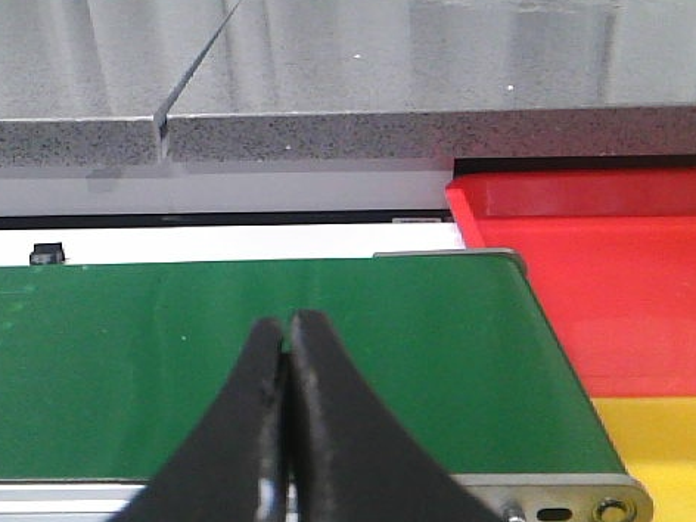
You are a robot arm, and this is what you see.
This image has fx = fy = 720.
lateral offset of the yellow tray near (690, 449) from the gripper fingers, in millimetres? Format: JSON Use signs: + is right. -> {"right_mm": 183}
lateral offset of the green conveyor belt near (52, 372) from the gripper fingers, in millimetres? Format: JSON Positive means right. -> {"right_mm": -103}
What is the depth gap between the gripper fingertips and the yellow tray near (690, 449), along the approach direction only, in millimetres? Format: JSON -> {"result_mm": 174}
how far forward along the approach axis is the green conveyor belt near (52, 372) relative to the finger tips
I need it in millimetres. Format: JSON -> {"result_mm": 165}
What is the vertical displacement of the yellow tray near (690, 449) from the gripper axis in the gripper's frame, in millimetres? Format: JSON Count up as positive. -> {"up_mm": -165}
